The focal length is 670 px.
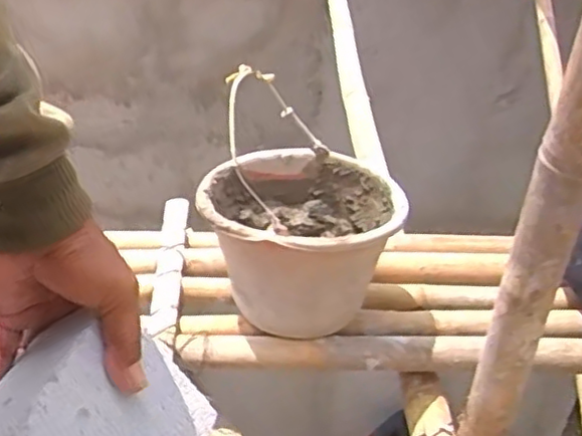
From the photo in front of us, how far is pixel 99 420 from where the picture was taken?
417mm

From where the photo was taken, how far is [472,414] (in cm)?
90.4

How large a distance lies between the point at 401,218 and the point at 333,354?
0.725ft

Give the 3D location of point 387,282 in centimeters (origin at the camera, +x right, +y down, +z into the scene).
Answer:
(16.6, 11.2, 116.1)

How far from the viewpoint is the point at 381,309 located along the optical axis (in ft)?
3.579

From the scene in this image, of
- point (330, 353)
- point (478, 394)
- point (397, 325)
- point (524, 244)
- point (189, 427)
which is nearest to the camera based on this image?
point (189, 427)

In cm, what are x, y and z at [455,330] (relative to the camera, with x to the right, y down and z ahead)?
(25.2, 17.1, 103.3)

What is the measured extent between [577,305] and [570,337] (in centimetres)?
6.0

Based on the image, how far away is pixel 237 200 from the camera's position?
3.417 ft

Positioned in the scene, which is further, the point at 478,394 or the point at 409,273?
the point at 409,273

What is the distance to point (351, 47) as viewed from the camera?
84.28 inches

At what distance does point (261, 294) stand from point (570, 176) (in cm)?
45.2

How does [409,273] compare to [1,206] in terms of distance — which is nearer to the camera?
[1,206]

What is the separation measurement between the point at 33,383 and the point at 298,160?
704 mm

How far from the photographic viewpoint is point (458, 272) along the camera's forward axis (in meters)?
1.142

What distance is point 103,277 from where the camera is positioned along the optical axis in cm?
43.0

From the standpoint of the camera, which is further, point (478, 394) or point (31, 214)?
point (478, 394)

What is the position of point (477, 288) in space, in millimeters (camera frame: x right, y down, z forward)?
(304, 115, 1099)

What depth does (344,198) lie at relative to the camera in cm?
106.8

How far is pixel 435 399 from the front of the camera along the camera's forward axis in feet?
3.221

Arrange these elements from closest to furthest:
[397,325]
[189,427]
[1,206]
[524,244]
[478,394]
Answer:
[1,206] → [189,427] → [524,244] → [478,394] → [397,325]

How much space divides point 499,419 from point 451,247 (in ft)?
1.248

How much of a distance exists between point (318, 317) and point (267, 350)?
0.089m
